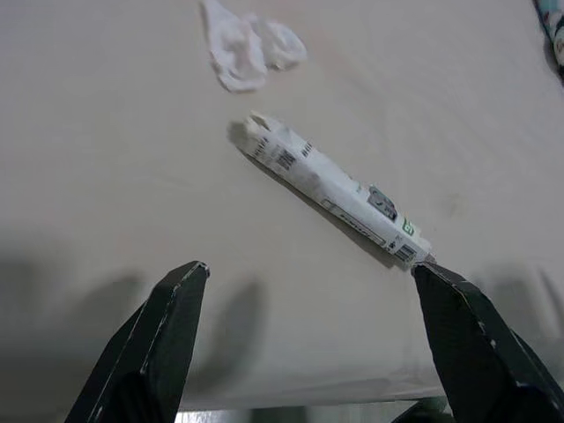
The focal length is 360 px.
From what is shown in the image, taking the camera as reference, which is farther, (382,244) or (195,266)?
(382,244)

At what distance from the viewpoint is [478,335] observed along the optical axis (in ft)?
0.247

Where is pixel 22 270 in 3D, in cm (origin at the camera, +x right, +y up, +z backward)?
(-9.5, -2.1, -13.0)

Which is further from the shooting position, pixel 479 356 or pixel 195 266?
pixel 195 266

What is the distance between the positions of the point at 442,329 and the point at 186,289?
0.066m

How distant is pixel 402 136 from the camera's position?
0.251 m

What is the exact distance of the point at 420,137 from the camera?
0.259 metres

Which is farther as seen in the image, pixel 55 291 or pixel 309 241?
pixel 309 241

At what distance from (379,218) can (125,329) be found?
0.463 ft

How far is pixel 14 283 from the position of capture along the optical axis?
12.8 centimetres

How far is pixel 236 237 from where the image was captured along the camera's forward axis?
173 millimetres

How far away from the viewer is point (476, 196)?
26.2cm

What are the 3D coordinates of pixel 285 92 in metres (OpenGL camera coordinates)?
(0.001, 0.072, -0.219)

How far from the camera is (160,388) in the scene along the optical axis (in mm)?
73

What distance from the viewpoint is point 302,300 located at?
178mm

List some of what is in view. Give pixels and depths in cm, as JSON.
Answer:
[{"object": "tube", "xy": [330, 187], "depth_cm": 18.1}]

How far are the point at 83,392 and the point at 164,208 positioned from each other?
0.105 metres

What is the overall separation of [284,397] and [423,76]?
0.259 metres
